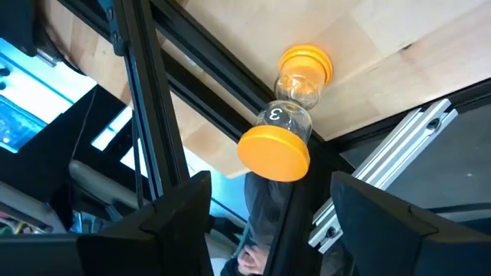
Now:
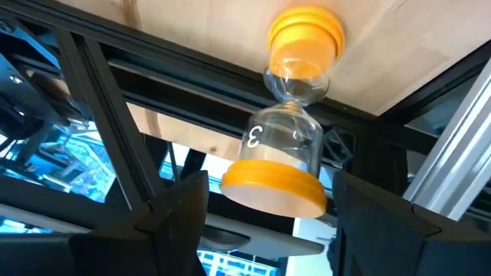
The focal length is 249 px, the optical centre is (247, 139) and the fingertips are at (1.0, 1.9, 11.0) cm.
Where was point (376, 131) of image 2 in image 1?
[322, 151]
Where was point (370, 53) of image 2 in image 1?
[340, 94]
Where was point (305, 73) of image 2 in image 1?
[306, 88]
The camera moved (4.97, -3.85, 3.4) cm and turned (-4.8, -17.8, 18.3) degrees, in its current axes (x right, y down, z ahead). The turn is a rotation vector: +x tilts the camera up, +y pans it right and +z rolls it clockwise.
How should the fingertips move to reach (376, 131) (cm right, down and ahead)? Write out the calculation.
Same point in image 1: (322, 151)
Lens distortion: small
Without the rotation = (322, 151) rotated by (4.8, 17.8, -18.3) degrees = (414, 89)
Disparity in y = 89 - 131 = -42 px
Pixels from centre = 89 - 139 = -50 px
Depth = (focal length * move down - pixels from centre * move ahead) / disparity = (249 * (-3.85) - (-50) * 3.4) / (-42) = (-958.65 - (-170)) / (-42) = -788.65 / (-42) = 18.8 cm
Right of the camera = (x - centre x) * depth / focal length = (376 - 247) * 18.8 / 249 = 9.7 cm
Down from the camera = (y - centre y) * depth / focal length = (131 - 139) * 18.8 / 249 = -0.6 cm
From the fingertips = (right, down, depth) - fingertips = (9.7, -0.6, 18.8) - (1.0, 1.9, 11.0) = (8.7, -2.5, 7.8) cm
Between the fingers? no
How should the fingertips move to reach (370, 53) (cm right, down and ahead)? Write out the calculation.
Same point in image 1: (340, 94)
Lens distortion: small
Without the rotation = (340, 94) rotated by (4.8, 17.8, -18.3) degrees = (418, 15)
Disparity in x = 418 - 370 = 48 px
Pixels from centre = 418 - 247 = 171 px
Depth = (focal length * move right - pixels from centre * move ahead) / disparity = (249 * 4.97 - 171 * 3.4) / 48 = (1237.53 - 581.4) / 48 = 656.13 / 48 = 13.7 cm
Right of the camera = (x - centre x) * depth / focal length = (370 - 247) * 13.7 / 249 = 6.8 cm
Down from the camera = (y - centre y) * depth / focal length = (53 - 139) * 13.7 / 249 = -4.7 cm
From the fingertips = (right, down, depth) - fingertips = (6.8, -4.7, 13.7) - (1.0, 1.9, 11.0) = (5.8, -6.6, 2.7) cm
Between the fingers? no
